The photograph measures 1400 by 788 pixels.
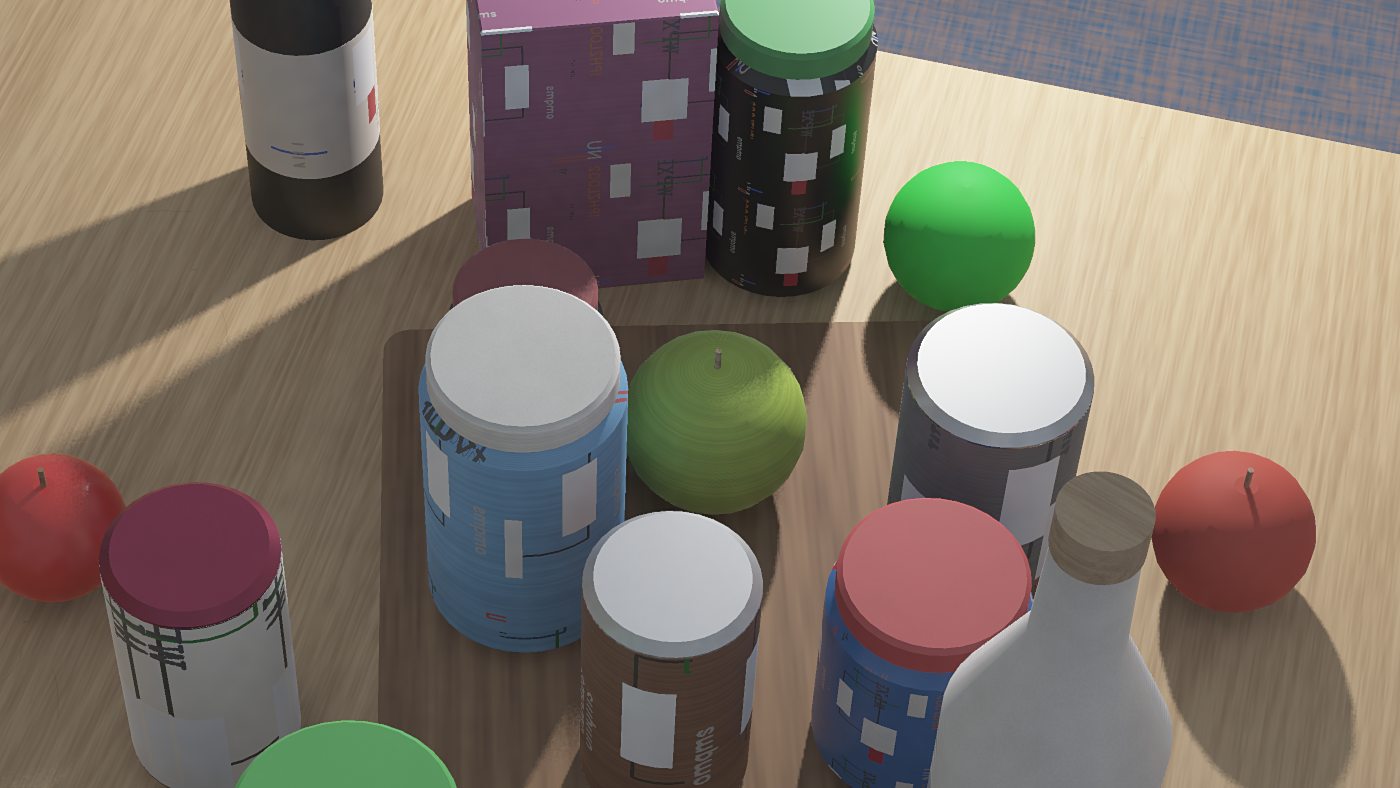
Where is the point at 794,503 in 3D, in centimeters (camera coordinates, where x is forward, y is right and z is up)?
(128.7, 4.0, -4.6)

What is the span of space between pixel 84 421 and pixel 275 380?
0.083 m

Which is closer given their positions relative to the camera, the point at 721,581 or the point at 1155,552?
the point at 721,581

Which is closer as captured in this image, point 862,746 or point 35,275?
point 862,746

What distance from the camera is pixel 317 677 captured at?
1.223m

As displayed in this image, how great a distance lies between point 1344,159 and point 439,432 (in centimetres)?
50.7

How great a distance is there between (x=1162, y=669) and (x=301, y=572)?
35.4 cm

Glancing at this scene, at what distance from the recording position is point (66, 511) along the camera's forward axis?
1.206 metres

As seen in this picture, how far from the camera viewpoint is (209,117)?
1.420m

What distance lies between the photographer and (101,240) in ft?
4.490

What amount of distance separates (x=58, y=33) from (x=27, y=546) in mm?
343

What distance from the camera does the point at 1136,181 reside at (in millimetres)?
1416

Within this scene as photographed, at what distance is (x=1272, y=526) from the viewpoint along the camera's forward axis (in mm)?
1218

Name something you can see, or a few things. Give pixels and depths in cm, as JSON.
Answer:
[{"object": "can", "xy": [668, 654], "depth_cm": 109.1}]

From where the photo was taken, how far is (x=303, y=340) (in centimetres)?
133.6

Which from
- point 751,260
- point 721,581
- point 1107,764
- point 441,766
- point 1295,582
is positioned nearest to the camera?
point 1107,764

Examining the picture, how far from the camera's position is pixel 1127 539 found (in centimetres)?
90.3

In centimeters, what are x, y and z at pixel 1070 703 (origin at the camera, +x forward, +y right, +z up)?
(95.3, 11.6, -9.7)
